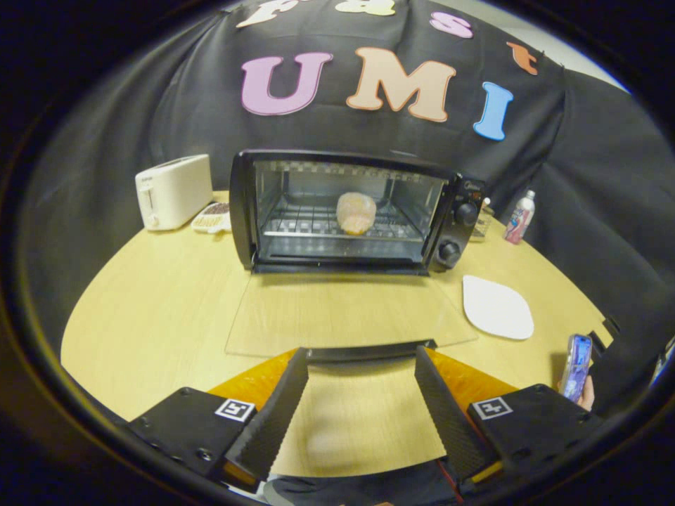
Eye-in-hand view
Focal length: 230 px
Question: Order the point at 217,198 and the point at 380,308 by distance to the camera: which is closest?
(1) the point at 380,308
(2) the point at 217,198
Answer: 1

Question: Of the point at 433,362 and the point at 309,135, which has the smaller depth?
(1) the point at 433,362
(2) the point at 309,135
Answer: 1

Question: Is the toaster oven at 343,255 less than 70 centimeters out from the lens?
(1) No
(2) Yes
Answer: 2

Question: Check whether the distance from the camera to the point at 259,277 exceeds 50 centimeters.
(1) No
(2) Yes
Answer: 1

